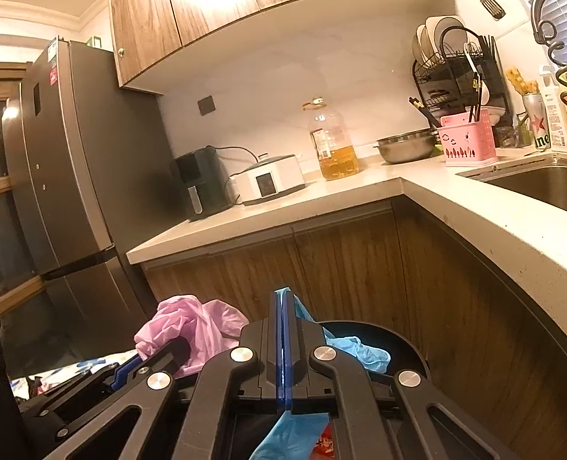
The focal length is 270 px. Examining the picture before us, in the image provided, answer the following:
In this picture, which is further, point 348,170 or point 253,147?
point 253,147

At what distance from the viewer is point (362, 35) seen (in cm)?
102.7

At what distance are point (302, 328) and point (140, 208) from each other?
1142mm

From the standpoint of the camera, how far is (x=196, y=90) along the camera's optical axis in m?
1.258

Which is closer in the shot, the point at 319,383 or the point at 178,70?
the point at 319,383

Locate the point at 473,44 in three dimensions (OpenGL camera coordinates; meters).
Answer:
(0.708, 0.696, -0.632)

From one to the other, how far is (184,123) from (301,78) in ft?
2.185

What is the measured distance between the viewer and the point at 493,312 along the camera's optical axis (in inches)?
11.11

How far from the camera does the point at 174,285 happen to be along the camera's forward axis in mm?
930

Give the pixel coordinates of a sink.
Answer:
(565, 186)

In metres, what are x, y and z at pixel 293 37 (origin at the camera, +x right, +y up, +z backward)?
(0.054, 0.957, -1.091)

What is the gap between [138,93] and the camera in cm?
112.0

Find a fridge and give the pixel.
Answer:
[64, 160]

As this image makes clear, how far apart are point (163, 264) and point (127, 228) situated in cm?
23.4

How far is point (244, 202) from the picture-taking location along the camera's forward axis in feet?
3.643

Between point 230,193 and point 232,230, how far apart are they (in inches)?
20.15

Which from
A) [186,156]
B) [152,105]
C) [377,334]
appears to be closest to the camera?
[377,334]

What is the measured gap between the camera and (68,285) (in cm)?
90.0

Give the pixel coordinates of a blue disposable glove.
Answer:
[282,452]

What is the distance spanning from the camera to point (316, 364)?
0.077 meters
